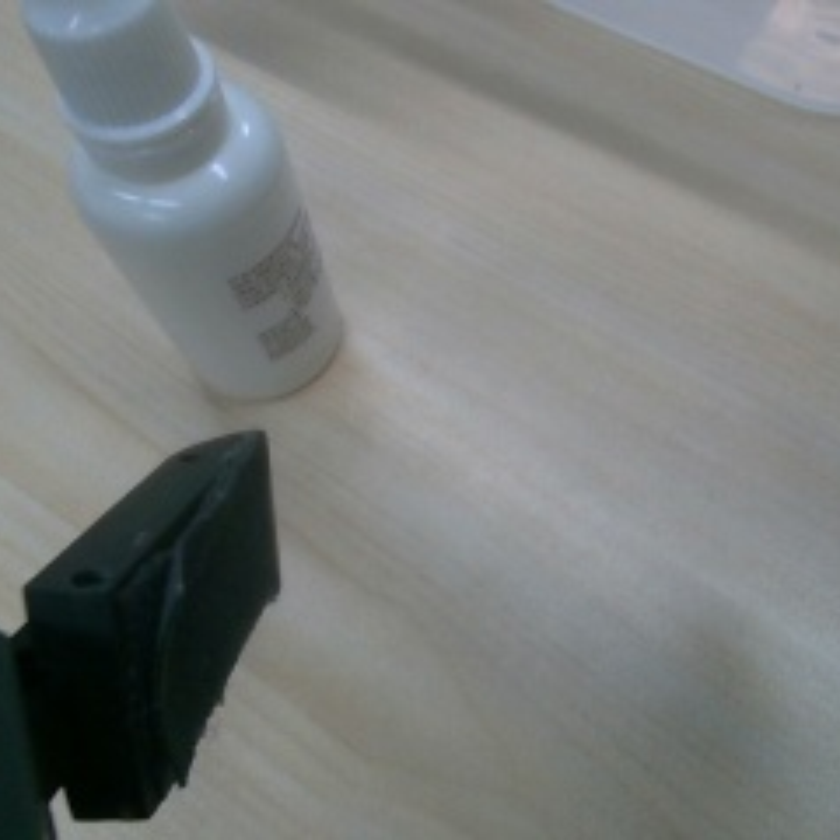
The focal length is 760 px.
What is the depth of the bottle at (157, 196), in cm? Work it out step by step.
Real size ~ 2.9 cm
Endpoints: (85, 222), (286, 151)
Size in pixels = sqrt((286 - 85)**2 + (222 - 151)**2) = 213 px
Distance from the camera = focal length * real size / size in pixels = 760 * 2.9 / 213 = 10.3 cm
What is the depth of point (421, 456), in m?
0.14
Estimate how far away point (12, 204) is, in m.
0.17
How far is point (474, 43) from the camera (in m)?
0.19
